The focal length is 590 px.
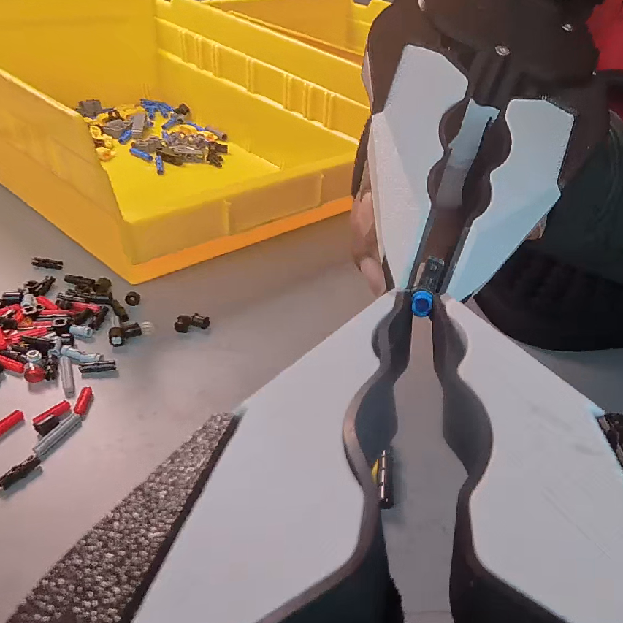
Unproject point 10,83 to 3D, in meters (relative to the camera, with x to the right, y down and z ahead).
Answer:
(-0.147, -0.114, 0.356)

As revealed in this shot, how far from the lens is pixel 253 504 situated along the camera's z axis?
0.266ft

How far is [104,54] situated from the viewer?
1.927 ft

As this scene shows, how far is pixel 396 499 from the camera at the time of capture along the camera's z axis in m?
0.252

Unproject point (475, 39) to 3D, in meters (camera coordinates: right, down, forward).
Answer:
(0.062, -0.097, 0.214)

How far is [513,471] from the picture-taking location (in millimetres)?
80

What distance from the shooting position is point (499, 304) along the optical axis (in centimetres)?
35.6

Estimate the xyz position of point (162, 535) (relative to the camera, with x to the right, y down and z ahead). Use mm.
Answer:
(-18, 29, 79)

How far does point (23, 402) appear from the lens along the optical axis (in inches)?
11.90

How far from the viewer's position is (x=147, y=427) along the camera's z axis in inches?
11.36

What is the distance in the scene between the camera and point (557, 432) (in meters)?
0.085

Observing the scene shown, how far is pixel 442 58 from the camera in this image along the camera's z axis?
8.23 inches
